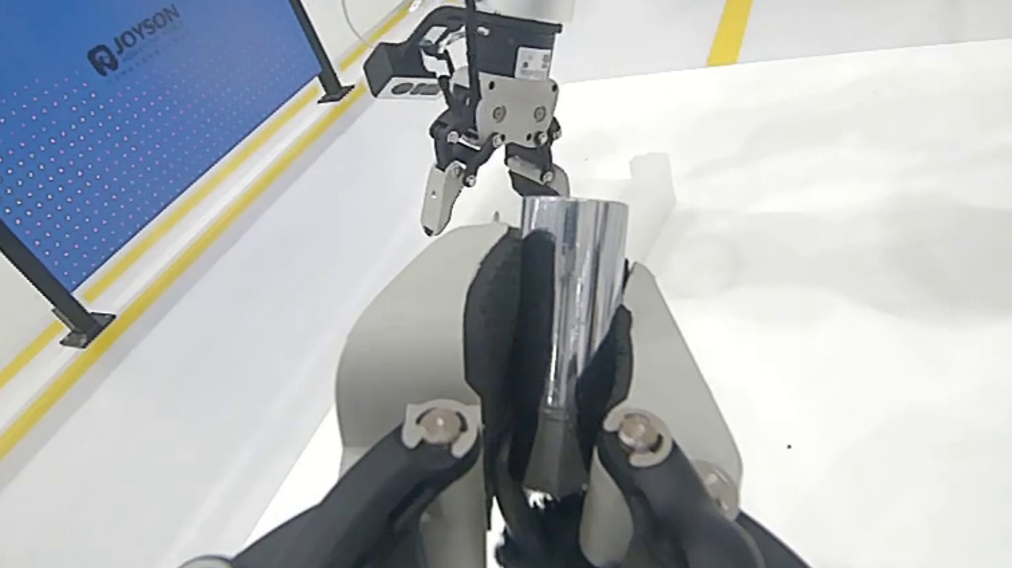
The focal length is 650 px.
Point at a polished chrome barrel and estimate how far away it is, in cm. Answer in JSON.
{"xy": [574, 241], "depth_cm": 11.1}
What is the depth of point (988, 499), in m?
0.31
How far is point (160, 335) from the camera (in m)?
1.84
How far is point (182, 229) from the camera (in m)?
2.32
